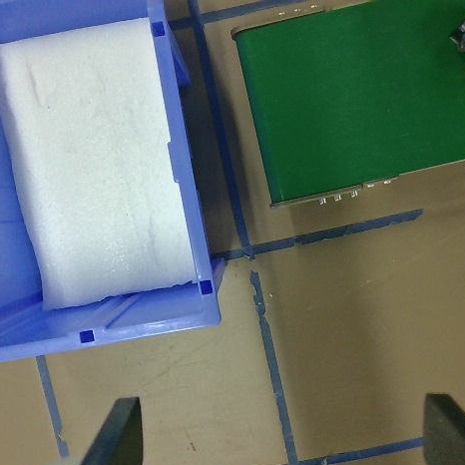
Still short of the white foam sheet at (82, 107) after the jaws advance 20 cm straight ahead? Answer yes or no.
yes
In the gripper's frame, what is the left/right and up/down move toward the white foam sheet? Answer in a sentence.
Jog 16.8 cm left and 15.2 cm up.
